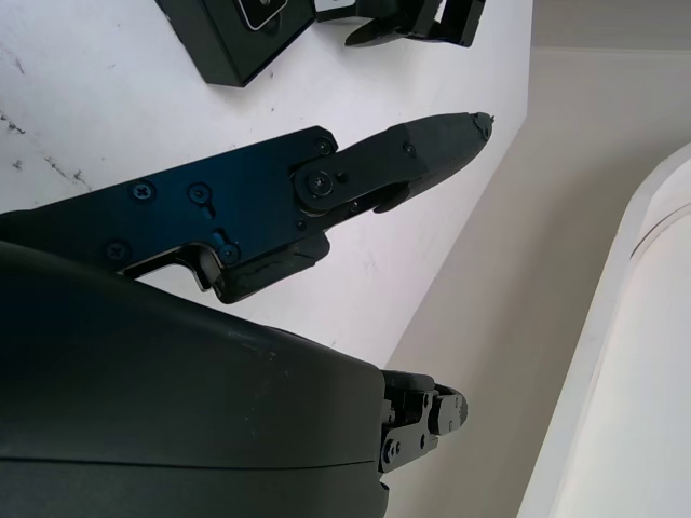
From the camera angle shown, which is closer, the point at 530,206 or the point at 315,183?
the point at 315,183

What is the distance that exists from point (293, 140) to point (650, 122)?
4.191 ft

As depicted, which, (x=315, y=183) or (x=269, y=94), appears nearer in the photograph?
(x=315, y=183)

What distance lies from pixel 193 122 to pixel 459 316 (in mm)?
829

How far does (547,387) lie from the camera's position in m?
0.898

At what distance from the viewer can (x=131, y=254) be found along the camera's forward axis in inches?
2.80

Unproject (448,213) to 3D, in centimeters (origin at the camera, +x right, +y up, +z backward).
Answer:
(16.9, 8.4, -76.3)

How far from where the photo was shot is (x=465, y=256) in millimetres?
1057

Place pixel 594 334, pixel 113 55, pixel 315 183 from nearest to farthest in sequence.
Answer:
1. pixel 315 183
2. pixel 113 55
3. pixel 594 334

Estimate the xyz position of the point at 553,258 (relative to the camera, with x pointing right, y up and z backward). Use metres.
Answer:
(0.477, 0.004, -1.014)

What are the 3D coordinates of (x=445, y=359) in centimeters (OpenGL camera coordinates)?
(20.7, -22.8, -97.0)

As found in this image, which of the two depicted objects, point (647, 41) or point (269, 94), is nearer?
point (269, 94)

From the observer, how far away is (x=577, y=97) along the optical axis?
114.4 cm

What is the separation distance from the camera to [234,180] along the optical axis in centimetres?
8.1

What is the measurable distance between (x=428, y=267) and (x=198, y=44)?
1.861 feet

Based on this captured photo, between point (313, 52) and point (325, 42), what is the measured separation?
0.018 meters

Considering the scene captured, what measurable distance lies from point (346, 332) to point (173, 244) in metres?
0.510

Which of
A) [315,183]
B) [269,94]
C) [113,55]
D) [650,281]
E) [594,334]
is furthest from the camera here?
[650,281]

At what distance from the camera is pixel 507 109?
2.821 ft

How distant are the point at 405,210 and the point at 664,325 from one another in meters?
0.672

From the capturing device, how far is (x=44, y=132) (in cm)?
22.3

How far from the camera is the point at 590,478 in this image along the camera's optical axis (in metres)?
0.785

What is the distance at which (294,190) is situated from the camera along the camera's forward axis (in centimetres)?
8.6
